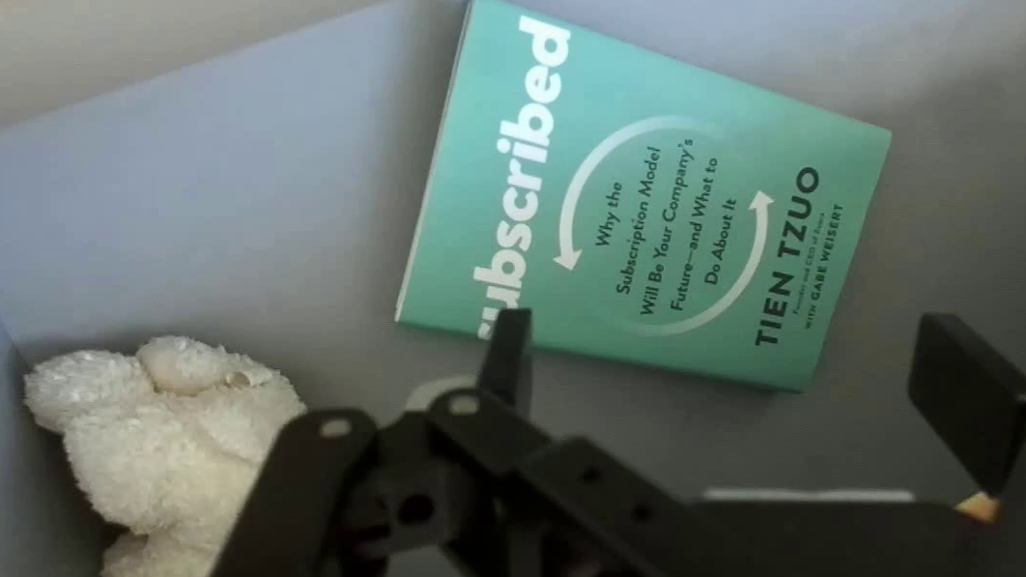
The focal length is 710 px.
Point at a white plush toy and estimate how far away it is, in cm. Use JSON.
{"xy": [179, 447], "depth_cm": 28.2}
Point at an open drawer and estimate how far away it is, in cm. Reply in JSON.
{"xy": [256, 197], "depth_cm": 33.2}
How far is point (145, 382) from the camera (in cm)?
30.5
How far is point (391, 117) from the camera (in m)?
0.34
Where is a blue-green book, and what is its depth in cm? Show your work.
Location: (641, 197)
Endpoints: (609, 359), (682, 63)
Size in the image = √((682 − 609)² + (359 − 63)²) = 305 px
Physical size ≈ 15.8 cm
Distance = focal length × physical size / size in the image = 710 × 15.8 / 305 = 36.8 cm
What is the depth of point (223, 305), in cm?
33.9
